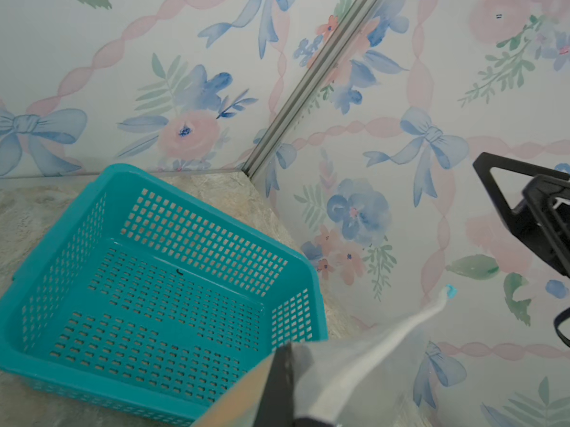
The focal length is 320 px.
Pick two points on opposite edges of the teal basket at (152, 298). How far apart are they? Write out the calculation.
Actual size ≈ 26.5 cm
Edges: (114, 408), (218, 211)
Size in the image = sqrt((218 - 114)^2 + (408 - 211)^2) = 223 px
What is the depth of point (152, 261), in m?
0.49
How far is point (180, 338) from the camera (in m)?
0.43
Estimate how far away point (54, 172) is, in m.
0.50
